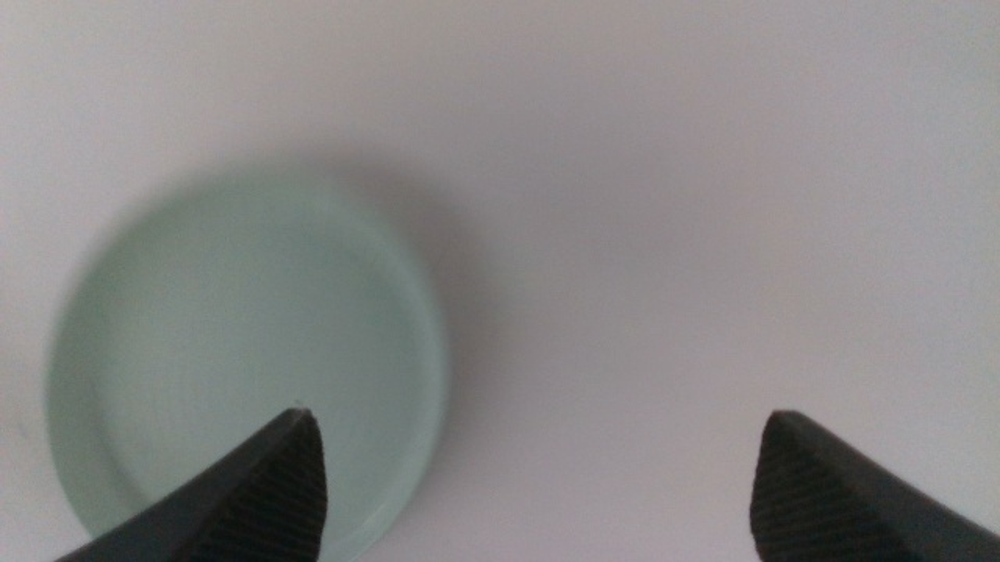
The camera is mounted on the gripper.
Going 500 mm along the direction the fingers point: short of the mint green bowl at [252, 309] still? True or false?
false
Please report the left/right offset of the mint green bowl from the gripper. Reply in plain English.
133 mm to the left, approximately.
